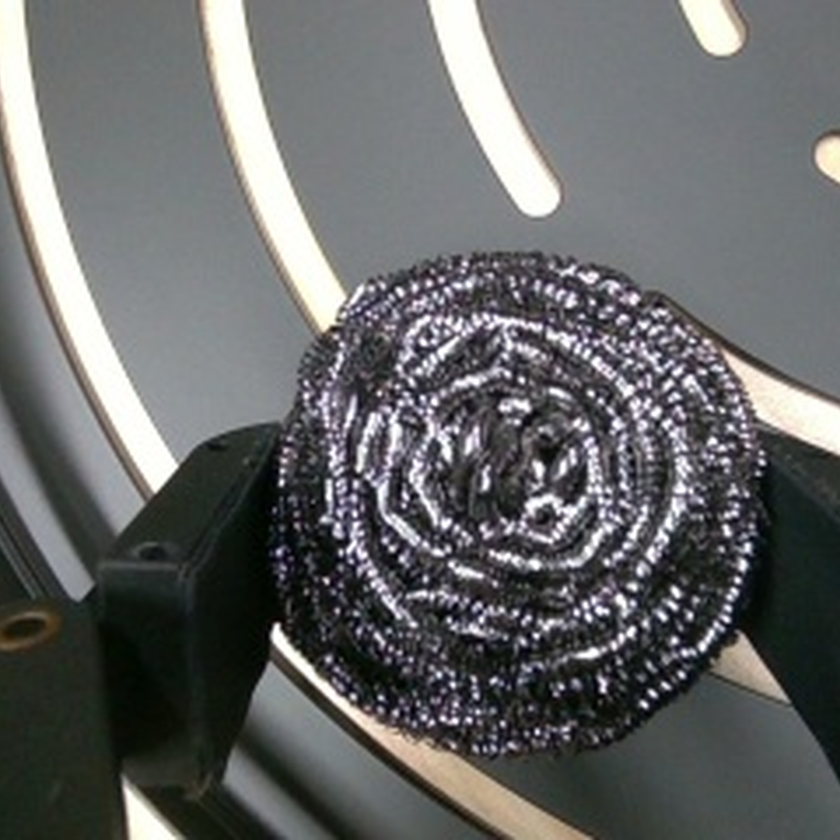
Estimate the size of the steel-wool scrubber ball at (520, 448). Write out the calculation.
Real span ≈ 5.0 cm
Edges: (505, 755), (530, 252)
Span in pixels = √((530 − 505)² + (755 − 252)²) = 504 px
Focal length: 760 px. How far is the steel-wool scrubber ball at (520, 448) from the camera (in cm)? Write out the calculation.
Distance from the camera = focal length × real span / span in pixels = 760 × 5.0 / 504 = 7.5 cm
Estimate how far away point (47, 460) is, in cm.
13.1
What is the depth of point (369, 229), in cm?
12.9
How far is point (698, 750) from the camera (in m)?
0.120
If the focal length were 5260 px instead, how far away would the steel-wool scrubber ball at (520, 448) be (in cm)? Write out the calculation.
Distance from the camera = focal length × real span / span in pixels = 5260 × 5.0 / 504 = 52.2 cm
